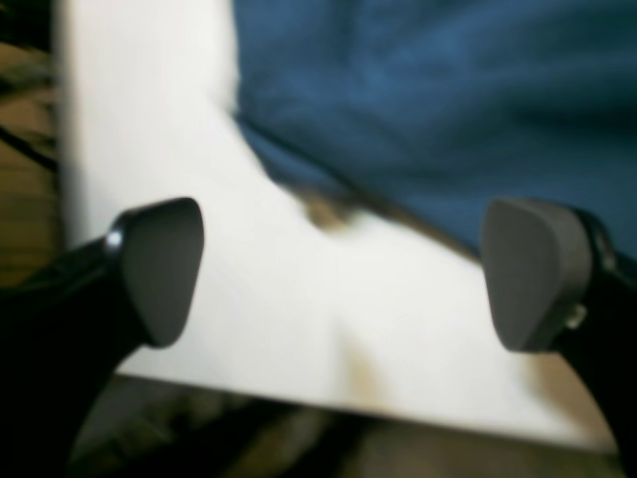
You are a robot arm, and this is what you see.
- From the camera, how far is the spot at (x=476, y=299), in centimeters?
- Looks like 17.5 centimeters.
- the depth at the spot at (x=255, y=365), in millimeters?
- The depth is 255 millimeters.
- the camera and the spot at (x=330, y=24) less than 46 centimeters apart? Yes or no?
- Yes.
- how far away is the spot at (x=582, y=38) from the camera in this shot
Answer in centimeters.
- 14.8 centimeters.
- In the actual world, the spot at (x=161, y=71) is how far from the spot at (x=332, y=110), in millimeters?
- About 165 millimeters apart.
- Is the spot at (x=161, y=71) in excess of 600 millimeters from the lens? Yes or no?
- No.
